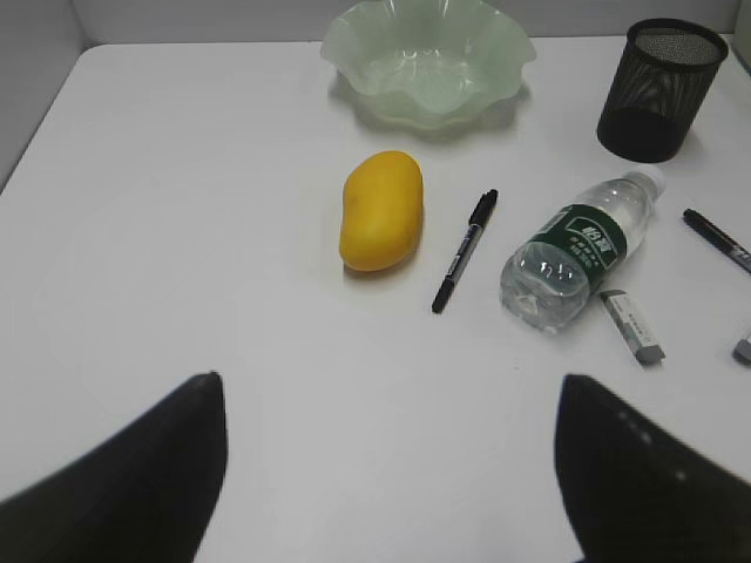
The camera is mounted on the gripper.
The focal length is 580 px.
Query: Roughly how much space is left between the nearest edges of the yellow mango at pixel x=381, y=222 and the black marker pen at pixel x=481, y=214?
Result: 2.8 cm
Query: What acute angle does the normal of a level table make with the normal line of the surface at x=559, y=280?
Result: 39 degrees
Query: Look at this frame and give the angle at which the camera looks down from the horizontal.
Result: 51 degrees
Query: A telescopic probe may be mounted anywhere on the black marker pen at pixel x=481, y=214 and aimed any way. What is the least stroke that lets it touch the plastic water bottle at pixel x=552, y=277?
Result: 3.3 cm
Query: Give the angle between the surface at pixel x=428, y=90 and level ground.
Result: 1 degree
